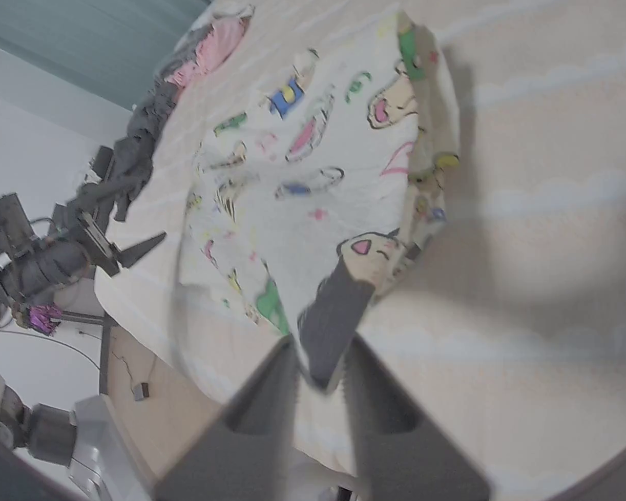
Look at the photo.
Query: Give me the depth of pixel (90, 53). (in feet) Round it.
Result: 4 feet.
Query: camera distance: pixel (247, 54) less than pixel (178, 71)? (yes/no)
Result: Yes.
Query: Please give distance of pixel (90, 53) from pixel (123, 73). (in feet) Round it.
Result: 1 foot.
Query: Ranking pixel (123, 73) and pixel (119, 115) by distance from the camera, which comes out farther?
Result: Pixel (119, 115).
